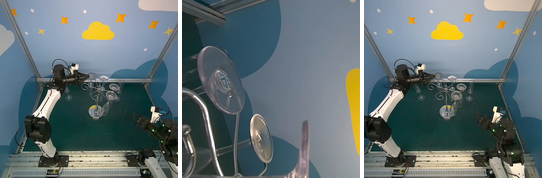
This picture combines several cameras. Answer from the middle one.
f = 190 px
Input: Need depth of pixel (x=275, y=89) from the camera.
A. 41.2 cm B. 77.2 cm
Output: B.
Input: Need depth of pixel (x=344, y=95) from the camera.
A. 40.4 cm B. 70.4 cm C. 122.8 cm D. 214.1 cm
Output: B.
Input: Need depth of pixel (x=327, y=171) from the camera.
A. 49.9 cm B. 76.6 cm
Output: B.
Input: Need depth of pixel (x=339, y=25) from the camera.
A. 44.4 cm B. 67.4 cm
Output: B.
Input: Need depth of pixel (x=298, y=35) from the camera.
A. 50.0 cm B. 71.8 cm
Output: B.
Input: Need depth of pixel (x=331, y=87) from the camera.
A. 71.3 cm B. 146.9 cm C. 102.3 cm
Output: A.
